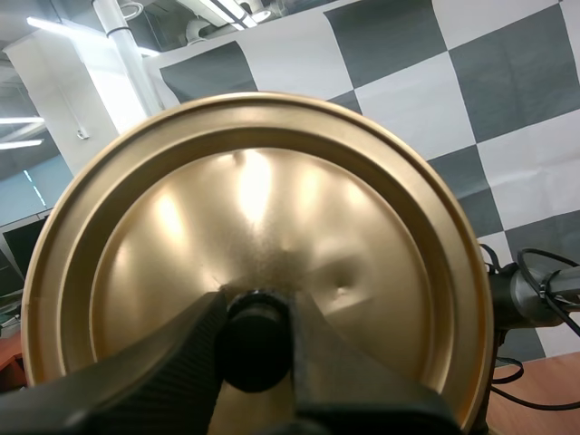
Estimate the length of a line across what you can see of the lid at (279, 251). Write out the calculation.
Actual size ≈ 18.0 cm
Endpoints: (44, 227), (484, 272)
Size in the image = √((484 - 44)² + (272 - 227)²) = 442 px
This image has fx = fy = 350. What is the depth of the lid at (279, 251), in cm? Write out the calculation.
Depth = focal length · actual size / size in the image = 350 · 18.0 / 442 = 14.3 cm
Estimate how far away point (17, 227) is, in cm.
234.5
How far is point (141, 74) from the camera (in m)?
0.623
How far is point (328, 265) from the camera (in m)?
0.146
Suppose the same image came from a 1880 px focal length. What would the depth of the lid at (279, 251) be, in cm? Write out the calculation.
Depth = focal length · actual size / size in the image = 1880 · 18.0 / 442 = 76.6 cm
